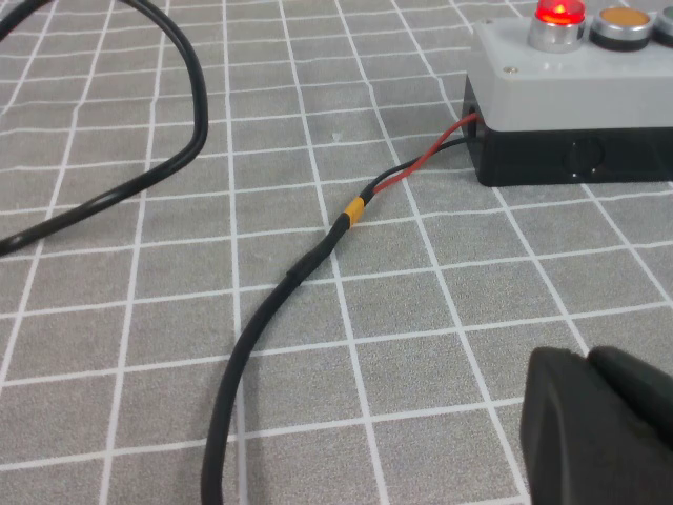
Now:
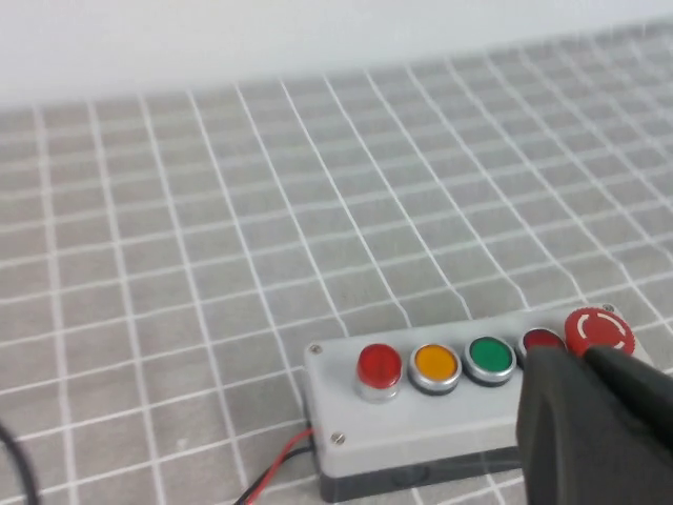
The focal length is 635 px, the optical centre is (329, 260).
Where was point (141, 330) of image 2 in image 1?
[300, 70]
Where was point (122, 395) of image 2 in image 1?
[281, 105]
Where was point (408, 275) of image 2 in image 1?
hidden
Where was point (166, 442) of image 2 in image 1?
[321, 136]
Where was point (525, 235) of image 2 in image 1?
out of view
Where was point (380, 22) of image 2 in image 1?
out of view
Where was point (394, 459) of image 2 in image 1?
[569, 110]
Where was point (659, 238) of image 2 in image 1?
out of view
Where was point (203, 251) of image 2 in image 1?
[364, 26]
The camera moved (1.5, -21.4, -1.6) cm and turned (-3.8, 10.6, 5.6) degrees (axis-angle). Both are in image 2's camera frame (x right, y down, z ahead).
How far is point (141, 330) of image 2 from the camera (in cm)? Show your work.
Same point in image 1: (300, 70)
Lens distortion: small
With the camera's turn undone = (300, 70) rotated by (3.8, -10.6, -5.6) degrees = (156, 27)
Disparity in y = 27 − 330 = -303 px
Pixels from centre = 27 − 260 = -233 px
Depth = (focal length × move down − pixels from centre × move ahead) / disparity = (635 × (-21.4) − (-233) × (-1.6)) / (-303) = (-13589 − 372.8) / (-303) = -13961.8 / (-303) = 46.1 cm
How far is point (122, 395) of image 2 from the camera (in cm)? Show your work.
Same point in image 1: (281, 105)
Lens distortion: small
With the camera's turn undone = (281, 105) rotated by (3.8, -10.6, -5.6) degrees = (140, 65)
Disparity in y = 65 − 395 = -330 px
Pixels from centre = 65 − 260 = -195 px
Depth = (focal length × move down − pixels from centre × move ahead) / disparity = (635 × (-21.4) − (-195) × (-1.6)) / (-330) = (-13589 − 312) / (-330) = -13901 / (-330) = 42.1 cm
